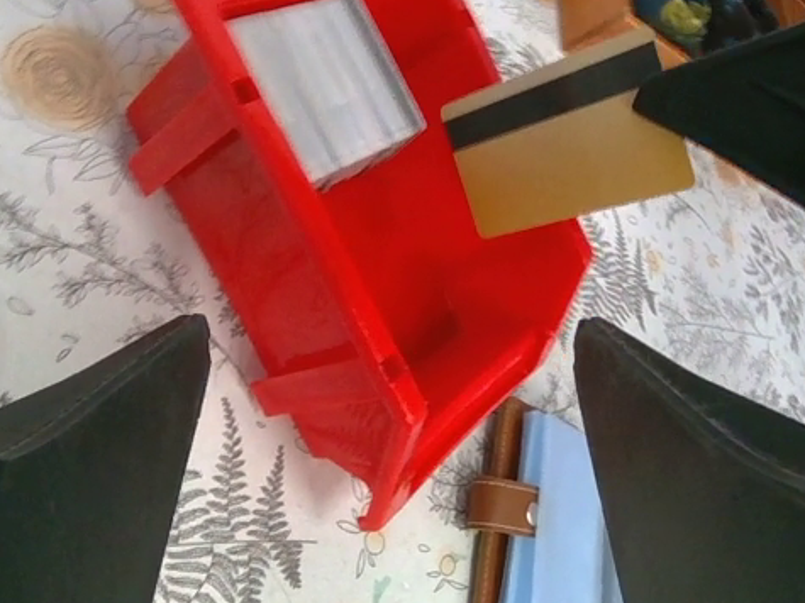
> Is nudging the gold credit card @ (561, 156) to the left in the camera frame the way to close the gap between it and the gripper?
yes
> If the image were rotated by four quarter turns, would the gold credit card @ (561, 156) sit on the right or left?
right
